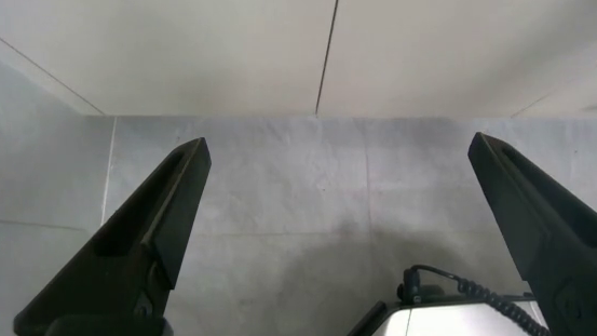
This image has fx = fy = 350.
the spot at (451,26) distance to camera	37.7 centimeters
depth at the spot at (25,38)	40.7 centimeters
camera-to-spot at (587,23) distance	37.1 centimeters
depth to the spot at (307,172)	73.3 centimeters
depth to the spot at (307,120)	75.8 centimeters
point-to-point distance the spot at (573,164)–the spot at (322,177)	56.8 centimeters
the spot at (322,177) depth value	73.1 centimeters
